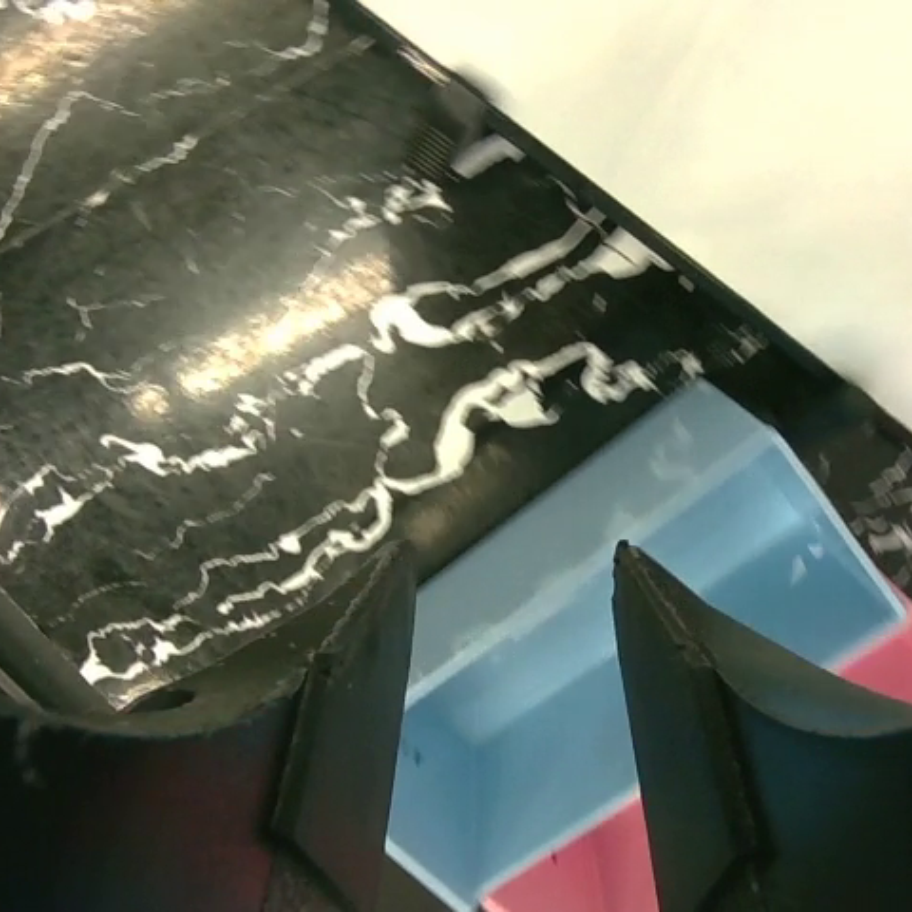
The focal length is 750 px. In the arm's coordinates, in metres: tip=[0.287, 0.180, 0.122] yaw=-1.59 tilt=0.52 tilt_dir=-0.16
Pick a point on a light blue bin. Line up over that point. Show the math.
Light blue bin: pixel (517, 751)
Spot straight below the gripper: (486, 405)
Error right in the image: about 0.009 m
Error up in the image: about -0.133 m
Image right, in the arm's axes = (cos(yaw), sin(yaw)) = (cos(-1.59), sin(-1.59)) = (-0.019, -1.000)
Image up, in the arm's axes = (-sin(yaw), cos(yaw)) = (1.000, -0.019)
Move = error right * image right + error up * image up = 0.009 * (-0.019, -1.000) + (-0.133) * (1.000, -0.019) = (-0.133, -0.006) m
New position = tip + move = (0.287, 0.180) + (-0.133, -0.006) = (0.154, 0.174) m
Length of the move = sqrt((-0.133)^2 + (-0.006)^2) = 0.133 m
Lined up before the move (within 0.02 m)? 0.133 >= 0.02, so no
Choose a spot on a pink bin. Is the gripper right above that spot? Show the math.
Pink bin: pixel (601, 873)
Spot straight below the gripper: (486, 405)
Error right in the image: about 0.042 m
Error up in the image: about -0.195 m
Image right, in the arm's axes = (cos(yaw), sin(yaw)) = (cos(-1.59), sin(-1.59)) = (-0.019, -1.000)
Image up, in the arm's axes = (-sin(yaw), cos(yaw)) = (1.000, -0.019)
Move = error right * image right + error up * image up = 0.042 * (-0.019, -1.000) + (-0.195) * (1.000, -0.019) = (-0.196, -0.038) m
New position = tip + move = (0.287, 0.180) + (-0.196, -0.038) = (0.091, 0.142) m
Length of the move = sqrt((-0.196)^2 + (-0.038)^2) = 0.200 m
Lined up (within 0.02 m)? 0.200 >= 0.02, so no
